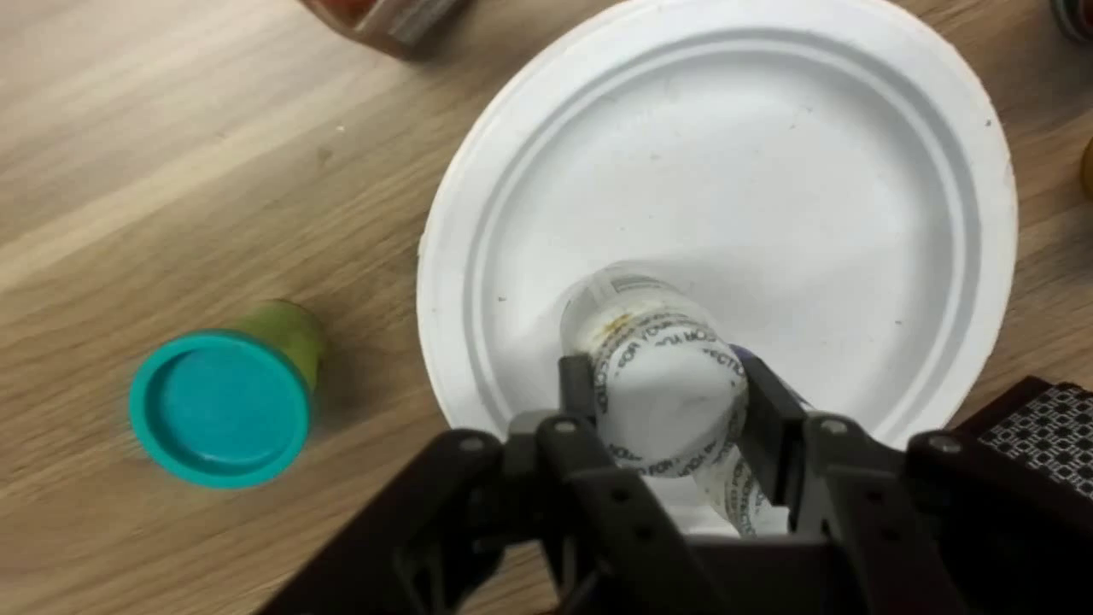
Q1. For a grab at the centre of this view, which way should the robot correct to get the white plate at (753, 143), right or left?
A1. Right

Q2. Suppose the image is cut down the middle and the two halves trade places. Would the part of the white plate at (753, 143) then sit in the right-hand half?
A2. No

